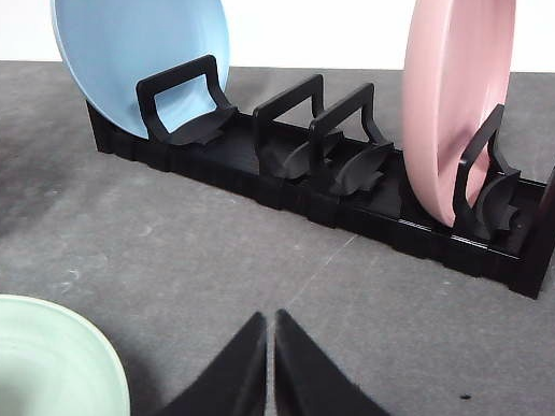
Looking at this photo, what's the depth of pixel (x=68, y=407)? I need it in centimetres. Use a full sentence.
From the viewpoint of this photo, pixel (x=68, y=407) is 23.3 cm away.
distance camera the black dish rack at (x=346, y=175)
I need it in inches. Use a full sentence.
Along the camera's viewing axis, the black dish rack at (x=346, y=175) is 15.1 in out.
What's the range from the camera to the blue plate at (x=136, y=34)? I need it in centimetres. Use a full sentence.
The range from the camera to the blue plate at (x=136, y=34) is 46.2 cm.
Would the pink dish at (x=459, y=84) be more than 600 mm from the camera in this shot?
no
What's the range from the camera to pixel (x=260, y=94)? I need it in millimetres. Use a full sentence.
The z-distance from the camera to pixel (x=260, y=94) is 615 mm.
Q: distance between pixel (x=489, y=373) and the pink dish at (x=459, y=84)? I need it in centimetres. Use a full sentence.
Pixel (x=489, y=373) and the pink dish at (x=459, y=84) sit about 21.6 cm from each other.
